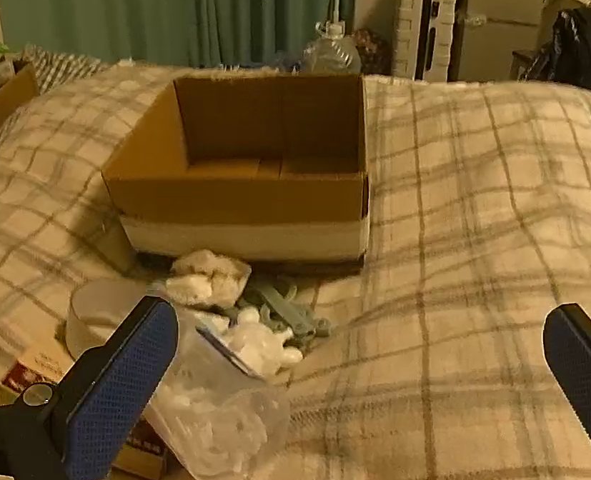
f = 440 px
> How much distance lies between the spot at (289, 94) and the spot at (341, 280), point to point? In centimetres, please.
about 21.3 cm
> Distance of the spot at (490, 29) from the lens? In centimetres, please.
about 178.0 cm
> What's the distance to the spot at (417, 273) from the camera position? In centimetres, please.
about 35.3 cm
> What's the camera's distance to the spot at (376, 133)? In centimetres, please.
about 51.5 cm
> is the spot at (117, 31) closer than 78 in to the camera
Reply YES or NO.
YES
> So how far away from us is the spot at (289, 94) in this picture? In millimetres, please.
about 463 mm
